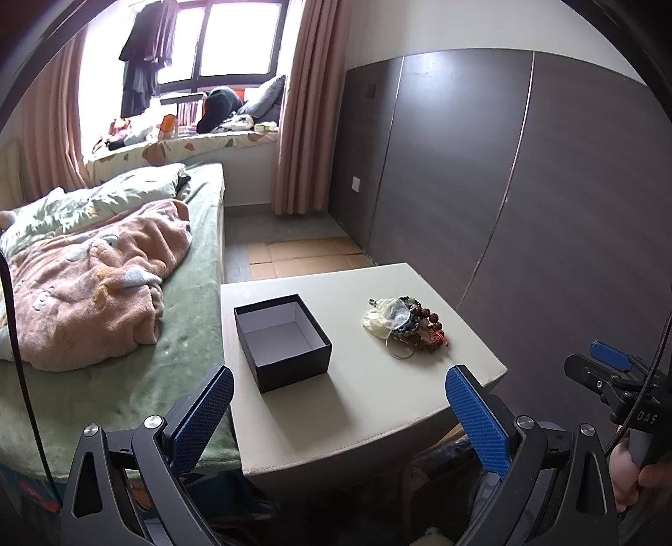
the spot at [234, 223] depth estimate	1.70 meters
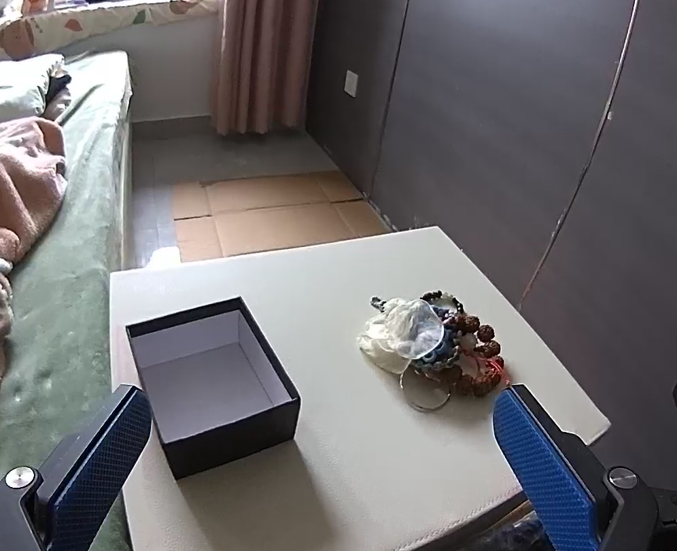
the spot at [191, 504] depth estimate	0.25 meters
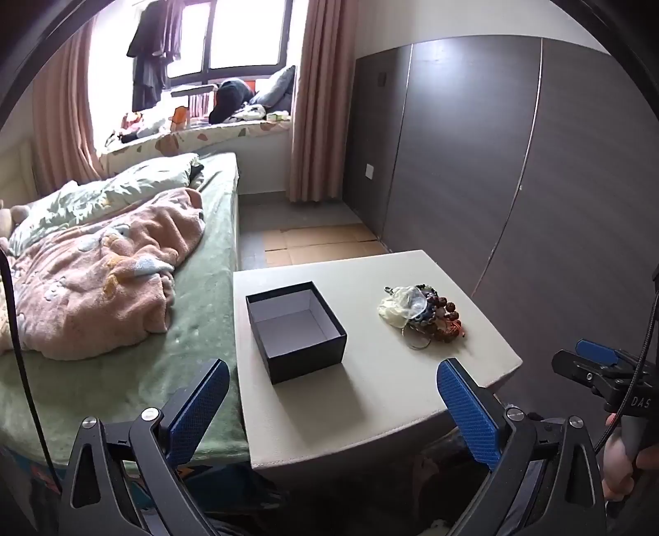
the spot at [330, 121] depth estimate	1.46 meters
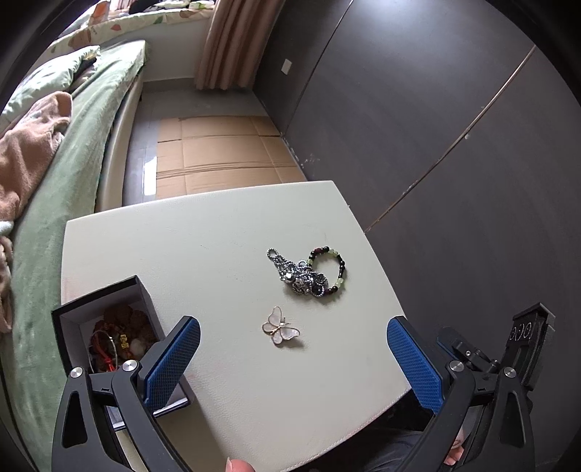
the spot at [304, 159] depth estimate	1.01 meters
